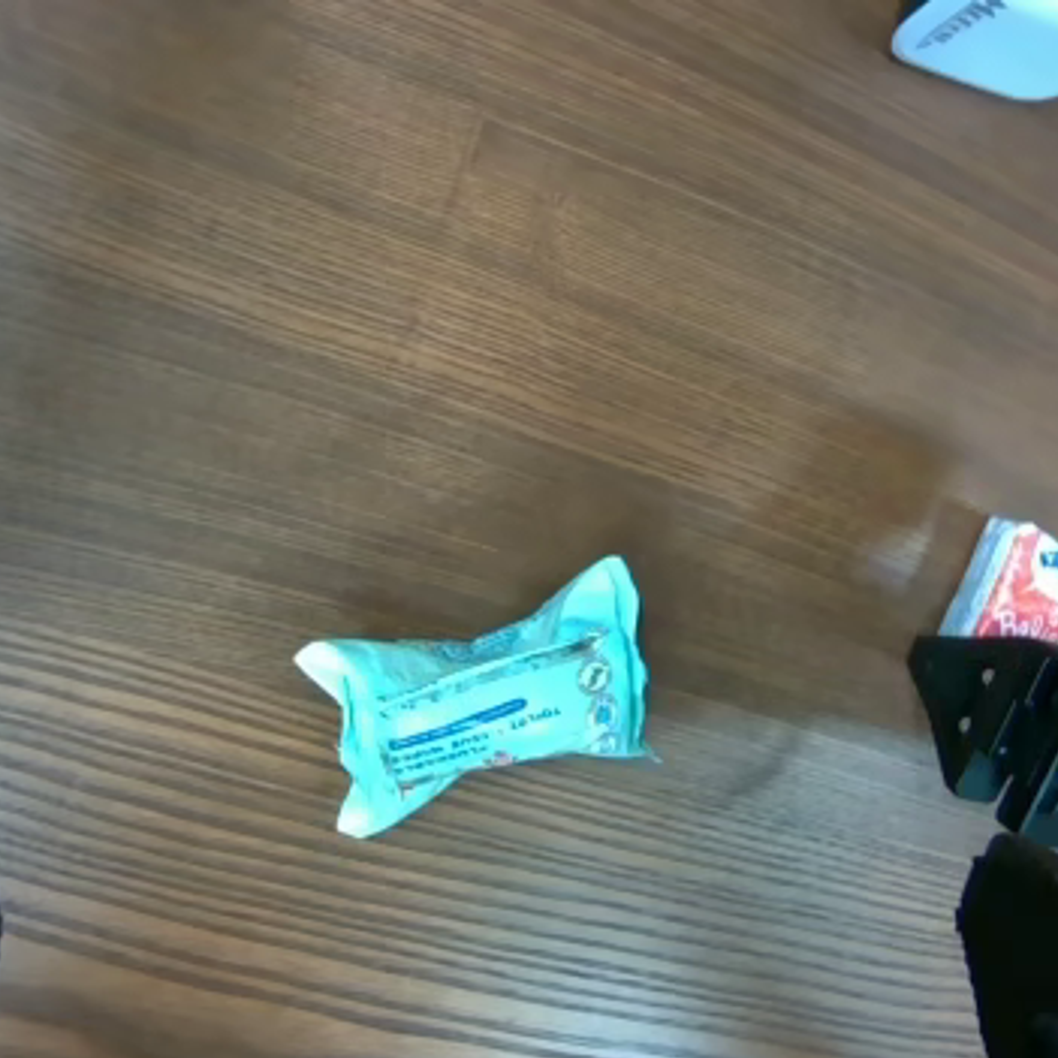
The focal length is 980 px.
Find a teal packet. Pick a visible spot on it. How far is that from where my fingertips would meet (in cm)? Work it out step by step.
Where the fingertips would meet: at (477, 891), depth ≈ 9.5 cm
Teal packet: at (519, 694), depth ≈ 33.6 cm
Forward = object depth - fingertip depth = 33.6 - 9.5 = 24.1 cm
Right of the fingertips ≈ 1.2 cm
Down from the fingertips ≈ 1.8 cm
Total distance = √(forward² + right² + down²) = √(24.1² + 1.2² + 1.8²) = 24.2 cm
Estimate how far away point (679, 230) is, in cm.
38.0
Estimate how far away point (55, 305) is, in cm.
32.5
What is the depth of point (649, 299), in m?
0.380
